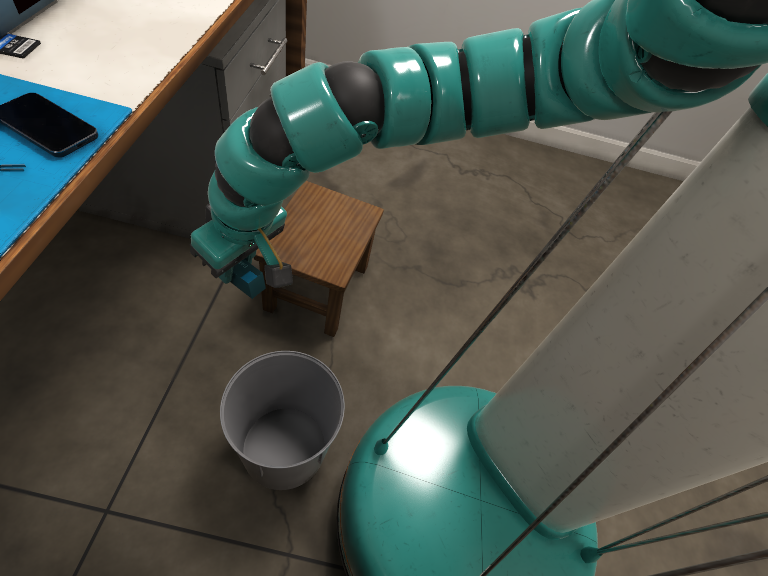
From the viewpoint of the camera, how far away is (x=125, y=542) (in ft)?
3.217

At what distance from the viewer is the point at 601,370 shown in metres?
0.631

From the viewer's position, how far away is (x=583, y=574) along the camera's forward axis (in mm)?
907

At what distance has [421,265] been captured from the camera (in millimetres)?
1550

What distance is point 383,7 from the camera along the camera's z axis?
69.38 inches

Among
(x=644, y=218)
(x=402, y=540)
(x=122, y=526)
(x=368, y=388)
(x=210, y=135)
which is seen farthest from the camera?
(x=644, y=218)

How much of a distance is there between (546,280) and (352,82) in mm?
1341

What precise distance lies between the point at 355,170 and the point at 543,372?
4.032 feet

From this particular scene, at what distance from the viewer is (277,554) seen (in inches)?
39.86

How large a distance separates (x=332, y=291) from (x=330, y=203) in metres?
0.265

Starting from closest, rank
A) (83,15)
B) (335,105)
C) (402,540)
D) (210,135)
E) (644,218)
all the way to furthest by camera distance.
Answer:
(335,105) → (83,15) → (402,540) → (210,135) → (644,218)

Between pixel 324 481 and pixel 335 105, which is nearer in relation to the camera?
pixel 335 105

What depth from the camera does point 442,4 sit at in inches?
67.60

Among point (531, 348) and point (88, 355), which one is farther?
point (531, 348)

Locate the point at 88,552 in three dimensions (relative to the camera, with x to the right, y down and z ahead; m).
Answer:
(-0.602, 0.539, 0.960)

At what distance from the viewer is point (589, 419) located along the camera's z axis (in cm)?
68.6

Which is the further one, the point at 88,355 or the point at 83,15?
the point at 88,355

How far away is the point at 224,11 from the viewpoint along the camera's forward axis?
80.8 centimetres

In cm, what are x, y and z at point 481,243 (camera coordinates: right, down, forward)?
(34.2, -15.6, 165.4)

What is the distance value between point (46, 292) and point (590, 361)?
1.356m

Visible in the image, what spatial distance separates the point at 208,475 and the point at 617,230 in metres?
1.629

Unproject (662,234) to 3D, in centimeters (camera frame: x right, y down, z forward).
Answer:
(29.7, -5.7, 50.3)

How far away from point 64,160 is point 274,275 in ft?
0.941
